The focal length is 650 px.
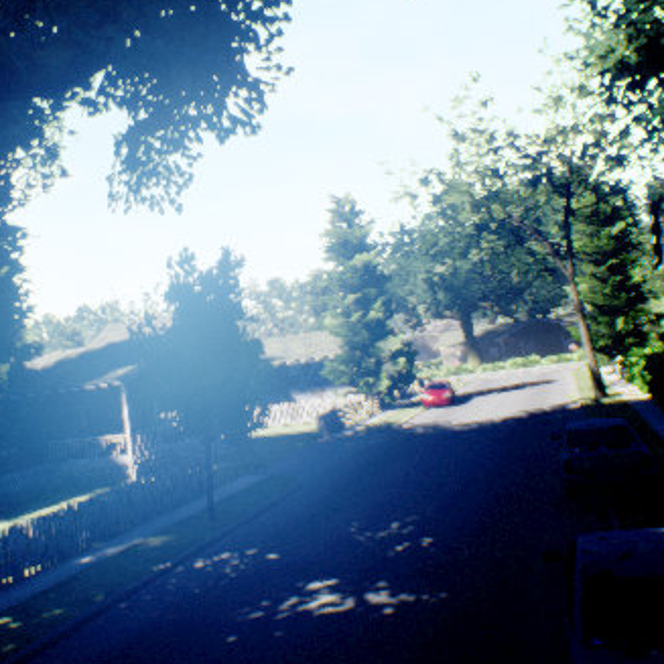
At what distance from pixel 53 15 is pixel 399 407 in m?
39.7

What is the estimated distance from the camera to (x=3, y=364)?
2693 cm

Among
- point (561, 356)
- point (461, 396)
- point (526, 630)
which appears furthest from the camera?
point (561, 356)

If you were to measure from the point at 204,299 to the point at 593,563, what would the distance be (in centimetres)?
1384

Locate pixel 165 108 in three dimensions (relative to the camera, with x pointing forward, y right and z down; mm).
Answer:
(23685, -6440, -8660)

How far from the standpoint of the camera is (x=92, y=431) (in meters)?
34.1

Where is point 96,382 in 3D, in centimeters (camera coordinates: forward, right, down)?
(2922, -1098, 238)

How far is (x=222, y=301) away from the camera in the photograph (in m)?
17.9

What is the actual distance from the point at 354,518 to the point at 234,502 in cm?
490

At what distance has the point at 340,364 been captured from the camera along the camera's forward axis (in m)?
47.2

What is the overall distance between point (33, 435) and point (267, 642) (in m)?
23.4

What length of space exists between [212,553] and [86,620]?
4.21m

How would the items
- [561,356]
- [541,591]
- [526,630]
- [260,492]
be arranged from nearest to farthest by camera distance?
[526,630] < [541,591] < [260,492] < [561,356]

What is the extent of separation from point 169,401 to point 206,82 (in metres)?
10.4

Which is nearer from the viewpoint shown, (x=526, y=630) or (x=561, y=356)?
(x=526, y=630)

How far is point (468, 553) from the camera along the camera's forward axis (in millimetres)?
14156

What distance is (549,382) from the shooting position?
2197 inches

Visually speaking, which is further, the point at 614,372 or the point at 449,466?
the point at 614,372

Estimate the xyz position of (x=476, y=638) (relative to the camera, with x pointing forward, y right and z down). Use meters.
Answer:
(10.25, 1.85, 4.18)

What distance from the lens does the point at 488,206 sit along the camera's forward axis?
39.7 metres

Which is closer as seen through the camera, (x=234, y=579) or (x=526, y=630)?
(x=526, y=630)

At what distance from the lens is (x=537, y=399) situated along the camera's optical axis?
43.8m

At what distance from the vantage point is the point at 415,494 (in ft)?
65.8
